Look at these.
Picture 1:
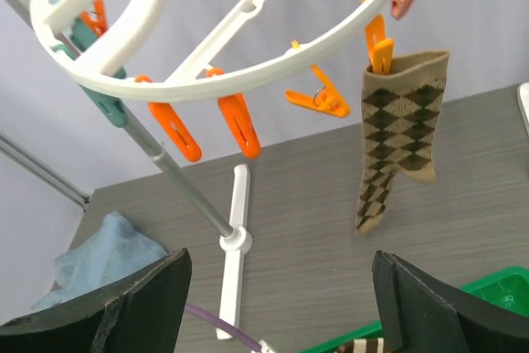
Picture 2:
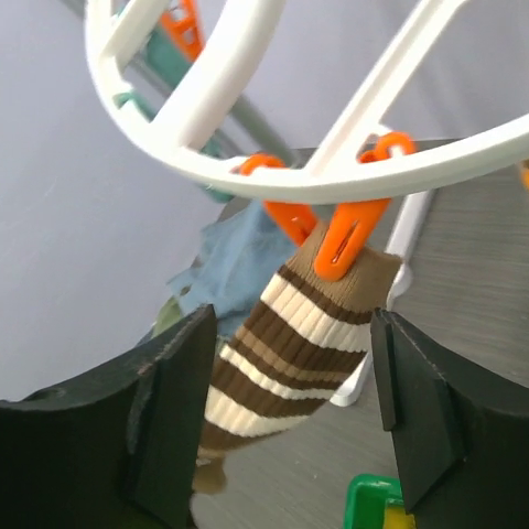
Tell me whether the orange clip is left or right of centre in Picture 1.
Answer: right
